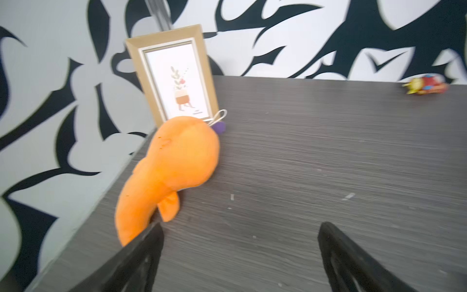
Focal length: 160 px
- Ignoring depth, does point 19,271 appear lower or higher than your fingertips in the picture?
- Lower
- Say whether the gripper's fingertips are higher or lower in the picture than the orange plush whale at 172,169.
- Lower
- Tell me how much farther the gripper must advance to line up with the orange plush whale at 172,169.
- 13.8 centimeters
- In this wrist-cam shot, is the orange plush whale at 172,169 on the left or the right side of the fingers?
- Left
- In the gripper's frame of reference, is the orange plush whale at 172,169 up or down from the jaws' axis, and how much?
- 5.8 centimeters down
